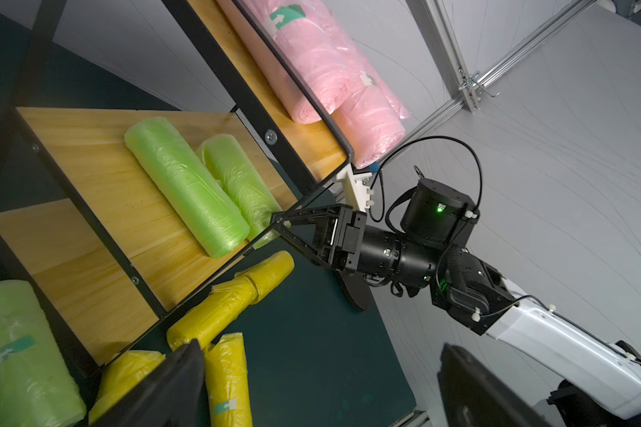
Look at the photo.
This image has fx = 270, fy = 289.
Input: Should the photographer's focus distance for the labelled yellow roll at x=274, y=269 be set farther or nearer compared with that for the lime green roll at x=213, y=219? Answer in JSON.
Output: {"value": "farther"}
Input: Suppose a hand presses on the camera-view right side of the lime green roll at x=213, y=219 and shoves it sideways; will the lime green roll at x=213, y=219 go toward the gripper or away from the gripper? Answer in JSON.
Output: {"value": "away from the gripper"}
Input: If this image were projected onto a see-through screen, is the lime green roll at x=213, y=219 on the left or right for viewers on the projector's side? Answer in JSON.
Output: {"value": "left"}
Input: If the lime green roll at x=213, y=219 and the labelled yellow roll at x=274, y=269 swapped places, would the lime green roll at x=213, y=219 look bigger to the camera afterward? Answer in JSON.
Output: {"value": "no"}
